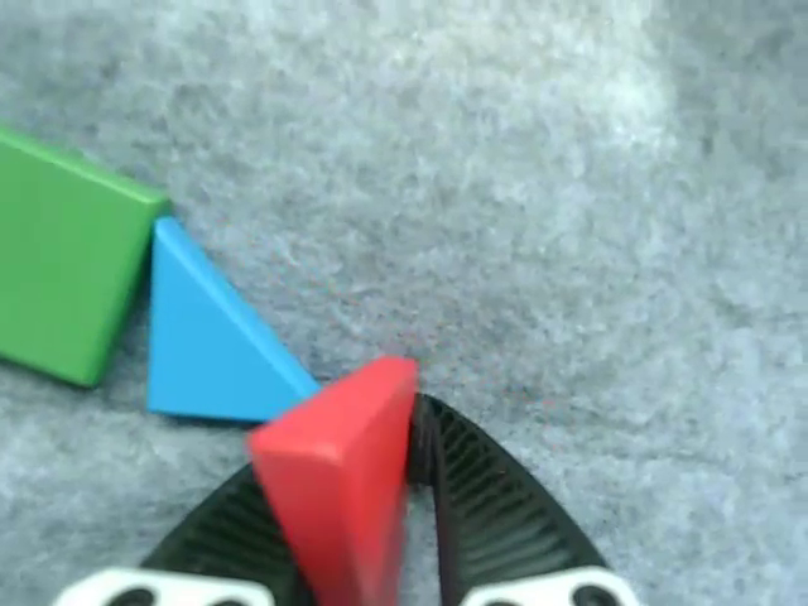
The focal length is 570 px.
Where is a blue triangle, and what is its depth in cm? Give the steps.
Position in the image: (208, 341)
Endpoints: (148, 382), (243, 301)
Span in pixels = sqrt((243 - 148)^2 + (382 - 301)^2) = 125 px
Actual span ≈ 1.9 cm
Depth = focal length * actual span / span in pixels = 570 * 1.9 / 125 = 8.7 cm
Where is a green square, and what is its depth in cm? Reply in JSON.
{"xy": [63, 258], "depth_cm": 8.2}
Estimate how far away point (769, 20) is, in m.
0.109
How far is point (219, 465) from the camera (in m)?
0.099
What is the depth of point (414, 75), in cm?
9.9
